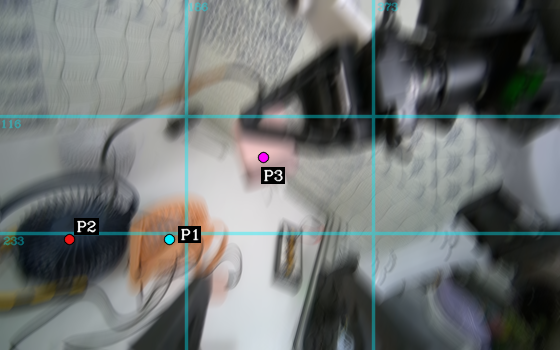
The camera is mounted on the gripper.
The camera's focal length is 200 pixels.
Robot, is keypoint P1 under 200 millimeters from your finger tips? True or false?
False
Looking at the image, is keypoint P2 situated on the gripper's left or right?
Left
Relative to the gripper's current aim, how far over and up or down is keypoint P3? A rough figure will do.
Left: 9 millimeters, up: 31 millimeters
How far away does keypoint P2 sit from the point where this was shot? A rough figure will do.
~286 millimeters
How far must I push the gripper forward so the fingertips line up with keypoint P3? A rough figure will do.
~71 millimeters
